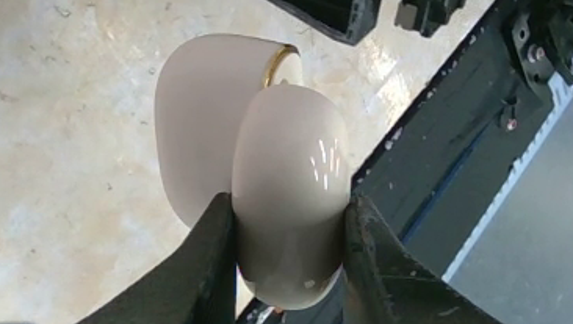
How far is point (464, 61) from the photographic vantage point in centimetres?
43.9

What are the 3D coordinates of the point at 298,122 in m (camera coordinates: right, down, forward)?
(0.002, -0.007, 0.124)

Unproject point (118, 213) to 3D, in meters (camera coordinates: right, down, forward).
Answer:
(-0.073, 0.022, 0.296)

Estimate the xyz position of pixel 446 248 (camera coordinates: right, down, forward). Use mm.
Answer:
(109, 58, 464)

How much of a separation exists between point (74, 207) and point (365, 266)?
0.669 feet

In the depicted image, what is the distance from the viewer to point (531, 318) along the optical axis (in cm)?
57.2

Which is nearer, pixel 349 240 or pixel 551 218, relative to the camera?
pixel 349 240

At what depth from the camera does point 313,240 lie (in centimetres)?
12.9

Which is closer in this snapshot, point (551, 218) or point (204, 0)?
point (204, 0)

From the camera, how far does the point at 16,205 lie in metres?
0.265

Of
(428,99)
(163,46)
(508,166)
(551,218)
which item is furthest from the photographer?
(551,218)

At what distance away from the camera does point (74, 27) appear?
0.264 m

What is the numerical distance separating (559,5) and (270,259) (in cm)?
43.3

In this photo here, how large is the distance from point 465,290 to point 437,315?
43.0 centimetres

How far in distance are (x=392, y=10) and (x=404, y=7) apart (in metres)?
0.164

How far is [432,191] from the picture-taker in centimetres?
44.4

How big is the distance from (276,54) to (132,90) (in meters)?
0.161

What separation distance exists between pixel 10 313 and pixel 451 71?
0.294 meters

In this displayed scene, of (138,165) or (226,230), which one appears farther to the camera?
(138,165)

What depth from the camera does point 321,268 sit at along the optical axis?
13.3 cm

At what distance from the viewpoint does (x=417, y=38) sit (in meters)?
0.406

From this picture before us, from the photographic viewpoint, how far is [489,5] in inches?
17.70

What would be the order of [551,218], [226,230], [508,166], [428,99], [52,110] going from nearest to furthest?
[226,230] → [52,110] → [428,99] → [508,166] → [551,218]
